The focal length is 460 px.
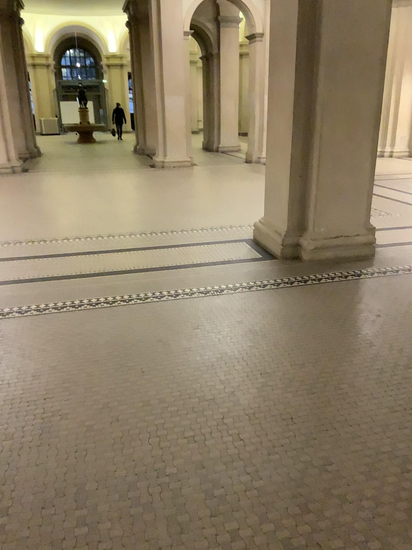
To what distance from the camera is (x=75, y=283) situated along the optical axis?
3822 mm

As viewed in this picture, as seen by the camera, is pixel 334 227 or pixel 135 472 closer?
pixel 135 472

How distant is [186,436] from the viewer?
2014 millimetres

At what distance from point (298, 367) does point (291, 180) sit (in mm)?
2279

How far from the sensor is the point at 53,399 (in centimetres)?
228

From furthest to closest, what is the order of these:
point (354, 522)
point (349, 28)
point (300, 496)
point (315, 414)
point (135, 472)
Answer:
point (349, 28)
point (315, 414)
point (135, 472)
point (300, 496)
point (354, 522)

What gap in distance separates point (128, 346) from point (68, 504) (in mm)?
1194

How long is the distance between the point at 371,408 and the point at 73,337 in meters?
1.81

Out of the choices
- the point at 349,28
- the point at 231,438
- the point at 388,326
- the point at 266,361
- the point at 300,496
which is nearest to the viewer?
the point at 300,496

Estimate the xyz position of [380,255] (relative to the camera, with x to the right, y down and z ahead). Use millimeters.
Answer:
(1667, -127, 4355)

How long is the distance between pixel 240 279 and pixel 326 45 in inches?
82.7

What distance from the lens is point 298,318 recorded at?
314 cm

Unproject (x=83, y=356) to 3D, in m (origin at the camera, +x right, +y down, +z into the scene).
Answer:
(-0.71, 0.51, 2.68)

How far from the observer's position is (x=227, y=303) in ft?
11.2

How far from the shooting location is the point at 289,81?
13.5 ft

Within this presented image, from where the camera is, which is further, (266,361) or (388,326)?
(388,326)

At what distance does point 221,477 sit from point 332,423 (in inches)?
24.0

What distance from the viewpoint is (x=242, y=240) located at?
16.2 ft

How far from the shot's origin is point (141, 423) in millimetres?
2102

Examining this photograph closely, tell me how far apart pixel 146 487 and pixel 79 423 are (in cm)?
52

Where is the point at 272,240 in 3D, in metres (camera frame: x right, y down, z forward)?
(0.67, -0.28, 4.53)

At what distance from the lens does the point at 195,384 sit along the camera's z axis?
2396 mm

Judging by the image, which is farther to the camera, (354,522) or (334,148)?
(334,148)
